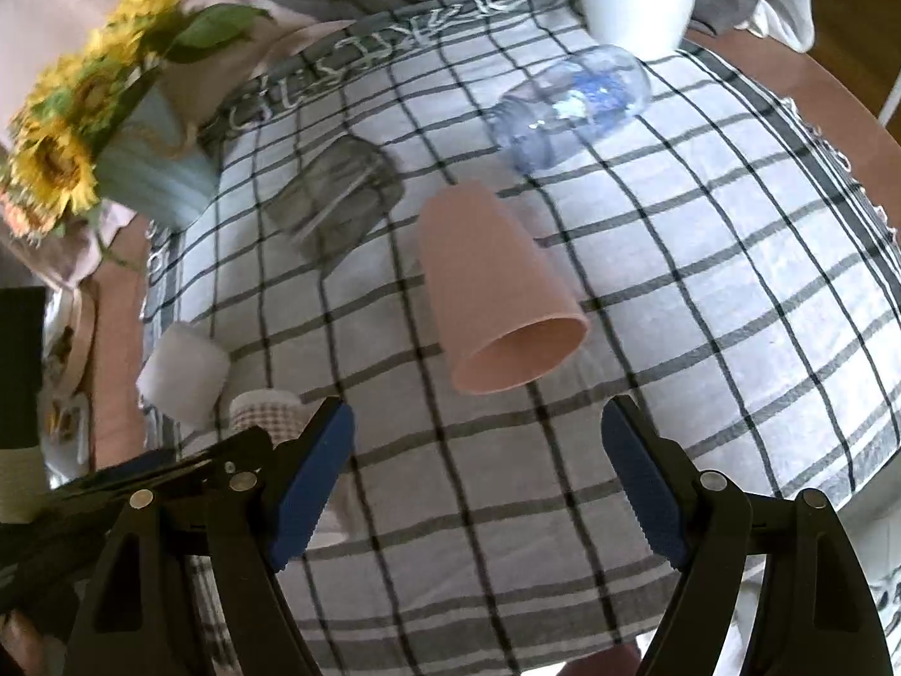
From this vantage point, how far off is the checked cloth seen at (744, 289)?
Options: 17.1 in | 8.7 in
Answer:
8.7 in
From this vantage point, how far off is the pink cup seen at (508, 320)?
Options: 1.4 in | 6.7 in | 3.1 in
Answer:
6.7 in
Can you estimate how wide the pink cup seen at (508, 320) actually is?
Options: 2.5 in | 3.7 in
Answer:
2.5 in
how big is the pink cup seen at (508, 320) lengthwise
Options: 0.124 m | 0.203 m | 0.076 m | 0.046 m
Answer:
0.124 m
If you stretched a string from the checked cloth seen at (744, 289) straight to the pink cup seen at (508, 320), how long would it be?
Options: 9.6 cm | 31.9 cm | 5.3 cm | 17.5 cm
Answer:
17.5 cm
